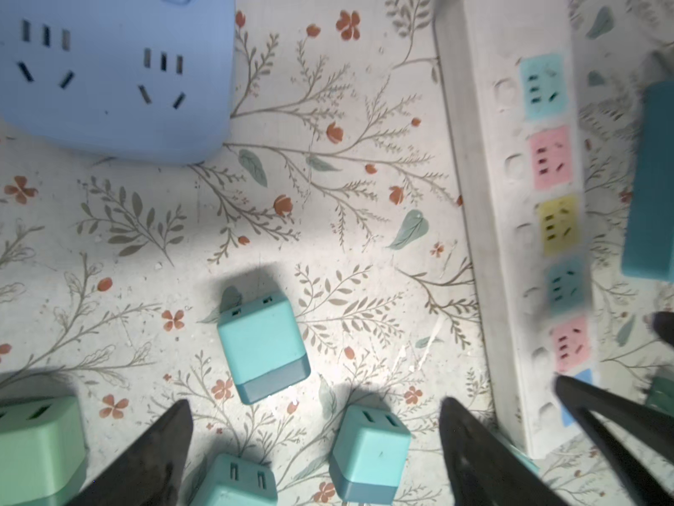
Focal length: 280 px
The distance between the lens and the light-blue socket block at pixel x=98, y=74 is 11 centimetres.
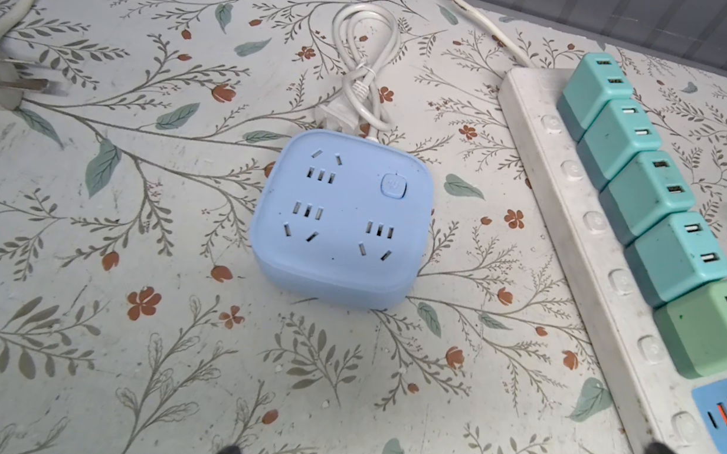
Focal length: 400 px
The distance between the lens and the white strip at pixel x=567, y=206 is 26 centimetres.
